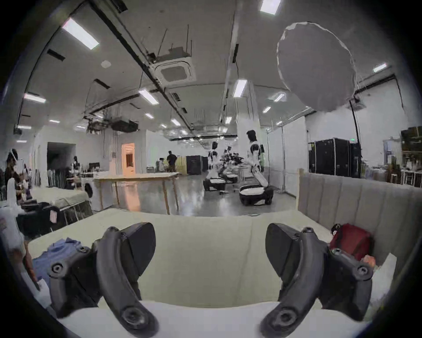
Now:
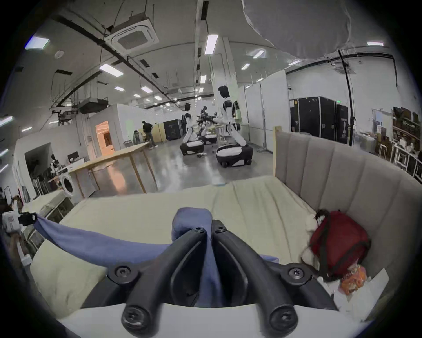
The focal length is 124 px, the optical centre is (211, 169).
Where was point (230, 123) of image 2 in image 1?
[256, 165]
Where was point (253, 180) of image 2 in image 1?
[280, 212]
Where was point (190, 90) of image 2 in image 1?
[214, 129]
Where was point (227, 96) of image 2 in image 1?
[255, 139]
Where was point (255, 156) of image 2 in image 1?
[274, 197]
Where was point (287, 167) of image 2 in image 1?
[308, 201]
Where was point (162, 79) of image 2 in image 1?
[190, 115]
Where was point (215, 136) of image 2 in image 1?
[235, 176]
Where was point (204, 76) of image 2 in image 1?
[230, 118]
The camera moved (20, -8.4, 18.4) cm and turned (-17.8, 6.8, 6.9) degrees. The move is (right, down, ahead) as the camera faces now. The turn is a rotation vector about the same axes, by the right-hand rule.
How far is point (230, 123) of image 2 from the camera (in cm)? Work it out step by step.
Same point in image 1: (256, 165)
Lens distortion: small
With the camera's turn undone = (256, 165) rotated by (17.8, -6.8, -6.9) degrees = (239, 121)
Parallax in x = 239 − 230 = 9 px, too small to triangulate
Estimated depth ≈ 207.0 cm
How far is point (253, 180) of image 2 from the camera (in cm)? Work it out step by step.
Same point in image 1: (280, 212)
Lens distortion: too large to triangulate
Estimated depth ≈ 89.4 cm
